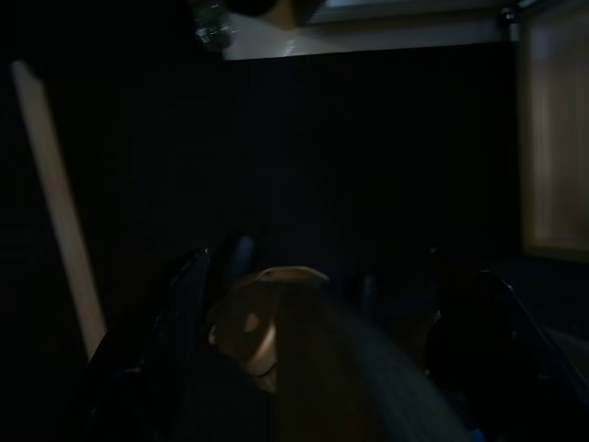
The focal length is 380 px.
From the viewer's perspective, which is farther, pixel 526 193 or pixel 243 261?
pixel 526 193

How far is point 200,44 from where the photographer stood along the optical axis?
24.44 inches

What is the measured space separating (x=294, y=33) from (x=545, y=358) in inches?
28.15

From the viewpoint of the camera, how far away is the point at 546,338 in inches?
2.73

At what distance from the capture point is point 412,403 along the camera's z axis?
82mm

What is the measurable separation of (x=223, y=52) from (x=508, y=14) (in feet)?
2.03

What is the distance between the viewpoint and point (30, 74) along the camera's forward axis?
546 mm

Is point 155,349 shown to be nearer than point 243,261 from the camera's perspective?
Yes

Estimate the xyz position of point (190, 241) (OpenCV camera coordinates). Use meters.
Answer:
(-0.185, 0.036, 0.631)

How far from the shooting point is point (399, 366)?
0.10 m

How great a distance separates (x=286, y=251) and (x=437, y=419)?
60.8cm

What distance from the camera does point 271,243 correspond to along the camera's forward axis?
26.61 inches

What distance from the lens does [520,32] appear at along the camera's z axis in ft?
2.51

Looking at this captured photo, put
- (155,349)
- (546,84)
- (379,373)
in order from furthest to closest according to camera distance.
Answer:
(546,84) → (379,373) → (155,349)

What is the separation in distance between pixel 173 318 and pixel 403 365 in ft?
0.20

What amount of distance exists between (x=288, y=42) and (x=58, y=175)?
0.45m

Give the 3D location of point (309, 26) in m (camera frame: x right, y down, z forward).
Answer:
(0.019, -0.356, 0.677)

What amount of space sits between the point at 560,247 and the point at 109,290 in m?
0.93

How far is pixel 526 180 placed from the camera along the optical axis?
83.5cm

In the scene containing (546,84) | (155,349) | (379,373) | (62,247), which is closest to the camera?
(155,349)

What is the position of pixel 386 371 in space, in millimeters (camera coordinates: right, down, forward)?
(22, 38, 94)

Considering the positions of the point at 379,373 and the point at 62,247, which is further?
the point at 62,247

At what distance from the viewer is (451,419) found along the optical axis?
0.266 feet
